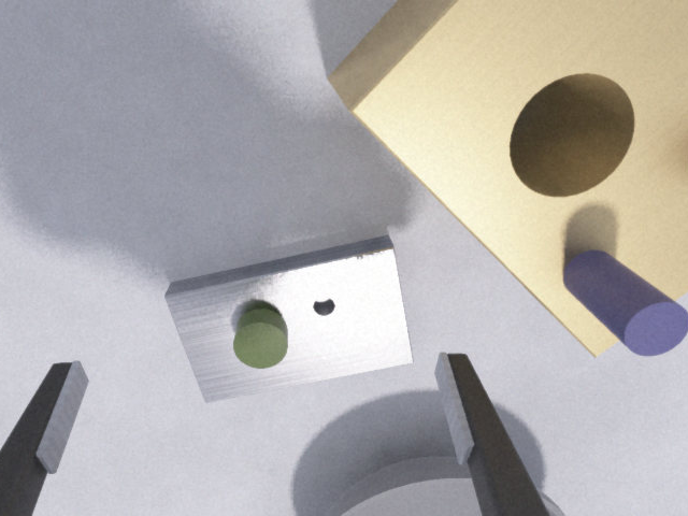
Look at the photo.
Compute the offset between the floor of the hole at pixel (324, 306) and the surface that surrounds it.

0.6 cm

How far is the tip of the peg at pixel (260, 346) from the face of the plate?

0.8 cm

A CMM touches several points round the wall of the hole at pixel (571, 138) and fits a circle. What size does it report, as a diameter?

2.2 cm

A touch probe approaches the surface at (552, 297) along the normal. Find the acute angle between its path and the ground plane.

90 deg

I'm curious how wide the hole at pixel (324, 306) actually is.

0.7 cm

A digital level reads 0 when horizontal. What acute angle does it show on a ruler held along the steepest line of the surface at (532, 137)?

90 deg

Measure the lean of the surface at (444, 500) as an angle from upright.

90 deg

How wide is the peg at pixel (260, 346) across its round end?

1.7 cm

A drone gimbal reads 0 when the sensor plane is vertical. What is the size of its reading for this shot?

65 deg

